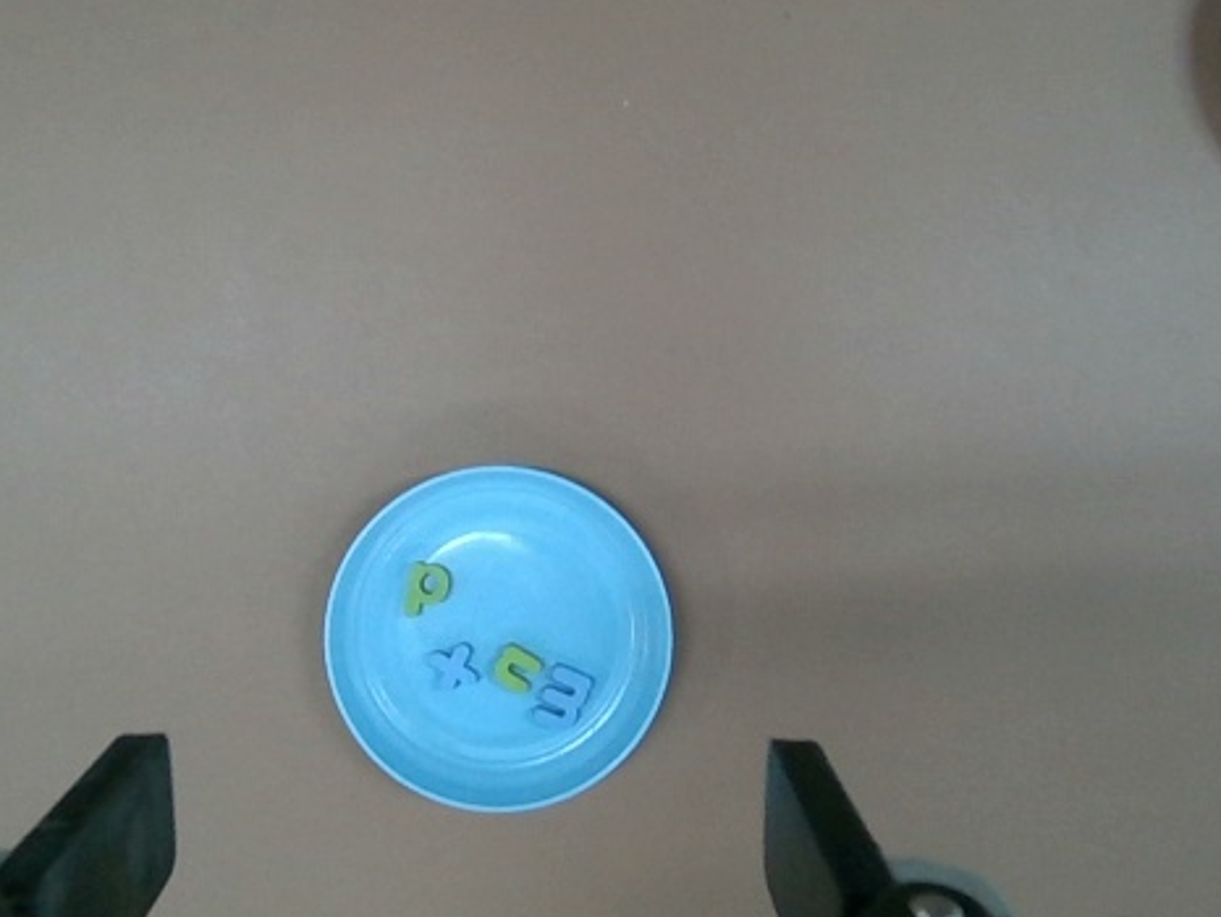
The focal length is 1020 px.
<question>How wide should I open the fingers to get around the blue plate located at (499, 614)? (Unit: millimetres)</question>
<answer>Roughly 198 mm.</answer>
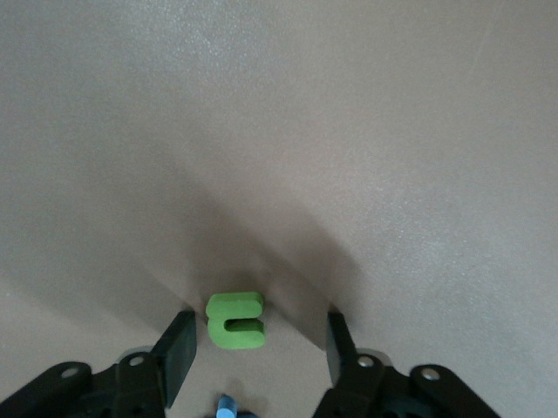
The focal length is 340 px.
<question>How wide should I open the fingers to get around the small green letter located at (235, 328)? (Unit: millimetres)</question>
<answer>Roughly 22 mm.</answer>
